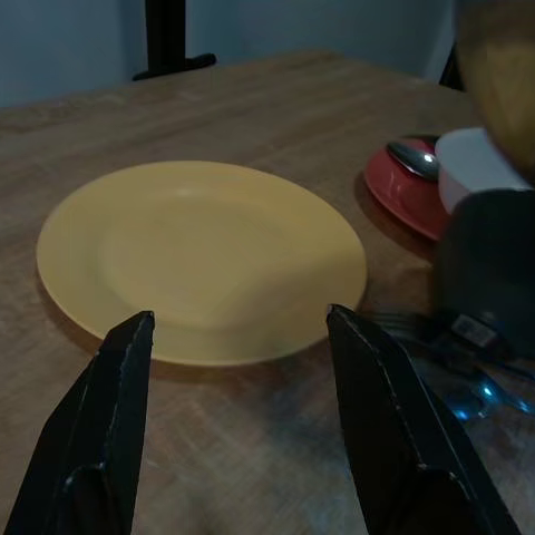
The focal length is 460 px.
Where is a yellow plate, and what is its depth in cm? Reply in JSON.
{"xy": [237, 256], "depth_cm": 31.4}
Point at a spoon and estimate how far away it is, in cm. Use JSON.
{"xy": [420, 162], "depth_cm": 41.3}
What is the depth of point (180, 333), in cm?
25.2
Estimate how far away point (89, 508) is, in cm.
6.5
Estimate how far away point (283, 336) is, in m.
0.249
